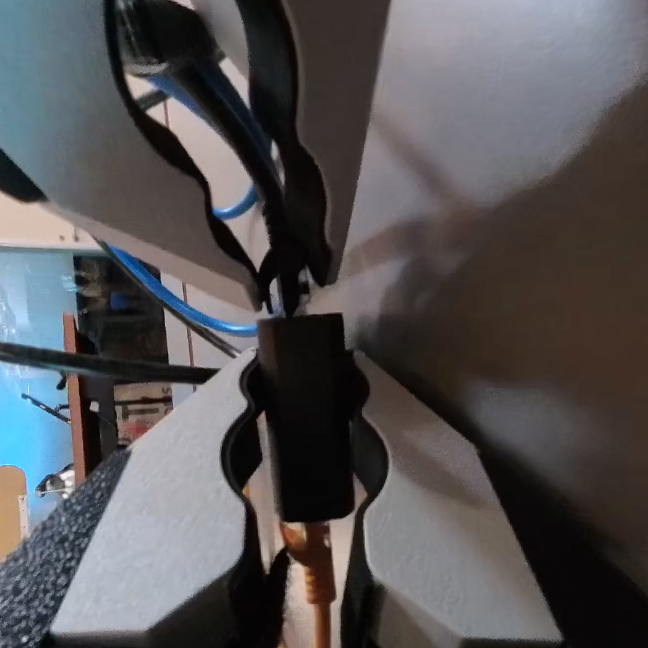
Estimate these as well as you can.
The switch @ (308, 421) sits 4.5 inches from the camera.
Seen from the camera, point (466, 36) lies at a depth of 4.5 inches.
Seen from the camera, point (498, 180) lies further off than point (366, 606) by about 1.5 inches.
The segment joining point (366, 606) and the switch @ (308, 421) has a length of 2.0 inches.
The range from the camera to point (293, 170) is 4.2 inches.
